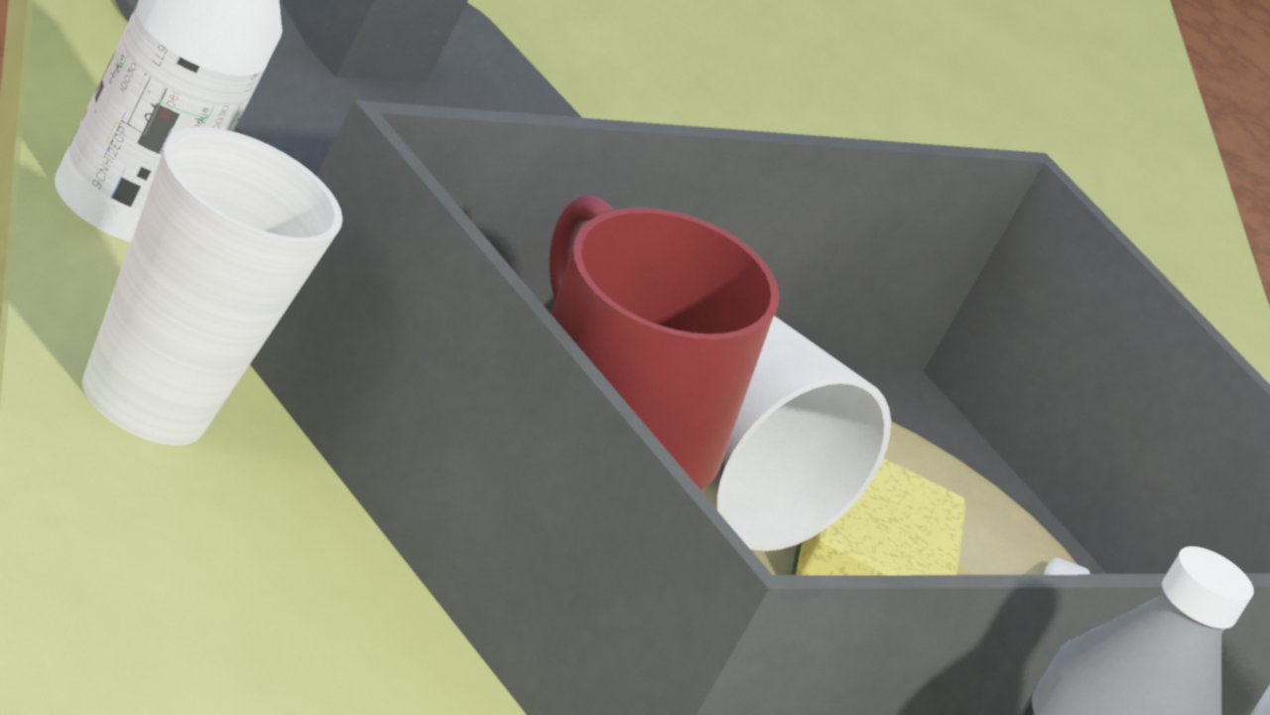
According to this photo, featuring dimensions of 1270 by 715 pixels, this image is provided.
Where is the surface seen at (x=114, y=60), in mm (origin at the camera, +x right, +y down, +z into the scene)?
(-211, -120, 2172)

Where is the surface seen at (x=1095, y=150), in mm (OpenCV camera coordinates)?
(235, -105, 2733)

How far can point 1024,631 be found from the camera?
2.04 meters

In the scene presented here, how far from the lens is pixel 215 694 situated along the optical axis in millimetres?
1935

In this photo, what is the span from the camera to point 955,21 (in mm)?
2791

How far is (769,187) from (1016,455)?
19.1 centimetres

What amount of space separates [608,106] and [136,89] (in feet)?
1.30

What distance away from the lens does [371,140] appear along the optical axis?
2096 millimetres

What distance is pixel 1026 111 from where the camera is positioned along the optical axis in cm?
273.3

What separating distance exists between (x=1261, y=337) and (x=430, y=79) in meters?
0.47

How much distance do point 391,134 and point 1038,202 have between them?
0.39 metres

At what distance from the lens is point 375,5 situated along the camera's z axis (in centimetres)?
236.1

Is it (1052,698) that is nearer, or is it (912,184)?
(1052,698)

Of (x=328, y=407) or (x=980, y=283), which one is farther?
(x=980, y=283)

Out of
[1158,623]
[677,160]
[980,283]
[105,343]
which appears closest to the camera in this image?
[1158,623]

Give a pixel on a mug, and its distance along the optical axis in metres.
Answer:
[665, 319], 2.105 metres

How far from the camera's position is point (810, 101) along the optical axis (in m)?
2.62

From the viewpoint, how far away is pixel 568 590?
6.582 ft
